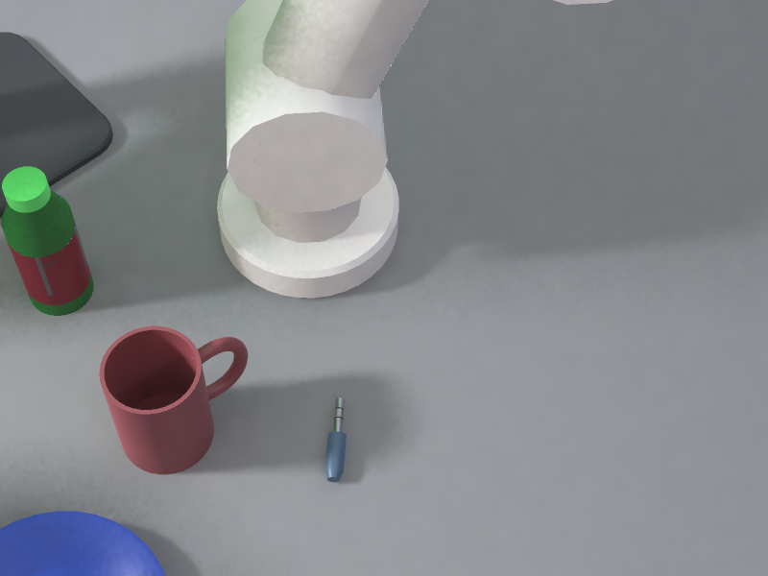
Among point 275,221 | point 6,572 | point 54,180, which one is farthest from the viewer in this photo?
point 54,180

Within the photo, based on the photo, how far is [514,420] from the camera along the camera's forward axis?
0.908 metres

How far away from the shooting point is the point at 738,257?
0.991m

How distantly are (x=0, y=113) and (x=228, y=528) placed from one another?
1.372ft

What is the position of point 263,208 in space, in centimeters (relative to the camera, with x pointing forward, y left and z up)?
(93.7, 9.0, 5.9)

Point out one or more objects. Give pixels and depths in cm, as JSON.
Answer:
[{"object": "mug", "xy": [158, 382], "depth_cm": 89.6}, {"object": "plug", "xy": [336, 445], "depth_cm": 87.9}]

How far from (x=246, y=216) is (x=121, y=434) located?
0.666 feet

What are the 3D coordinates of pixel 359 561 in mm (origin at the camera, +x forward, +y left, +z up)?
(847, 17, -184)

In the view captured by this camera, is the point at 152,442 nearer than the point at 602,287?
Yes

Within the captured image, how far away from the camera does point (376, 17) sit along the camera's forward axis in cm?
75.7

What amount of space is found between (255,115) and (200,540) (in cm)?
28.9

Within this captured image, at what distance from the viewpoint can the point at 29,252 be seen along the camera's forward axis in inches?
34.60

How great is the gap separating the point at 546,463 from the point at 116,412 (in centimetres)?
30.2

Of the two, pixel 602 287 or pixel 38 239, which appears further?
pixel 602 287

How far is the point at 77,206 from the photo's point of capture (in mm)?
1004

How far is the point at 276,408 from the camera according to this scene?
35.79 inches

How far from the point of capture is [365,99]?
0.830 m

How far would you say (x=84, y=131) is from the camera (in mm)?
1035
